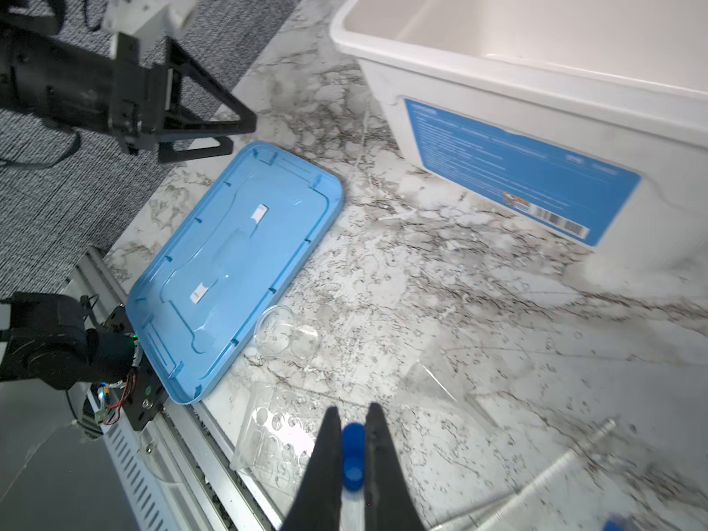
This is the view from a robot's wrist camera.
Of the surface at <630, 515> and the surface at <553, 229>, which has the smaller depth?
surface at <630, 515>

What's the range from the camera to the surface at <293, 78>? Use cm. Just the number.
55.7

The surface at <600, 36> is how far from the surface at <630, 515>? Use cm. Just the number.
40.0

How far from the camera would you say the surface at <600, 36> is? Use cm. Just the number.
30.7

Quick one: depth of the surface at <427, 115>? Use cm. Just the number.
26.5

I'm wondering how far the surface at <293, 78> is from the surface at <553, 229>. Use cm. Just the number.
51.3

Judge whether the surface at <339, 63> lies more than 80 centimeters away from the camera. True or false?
false

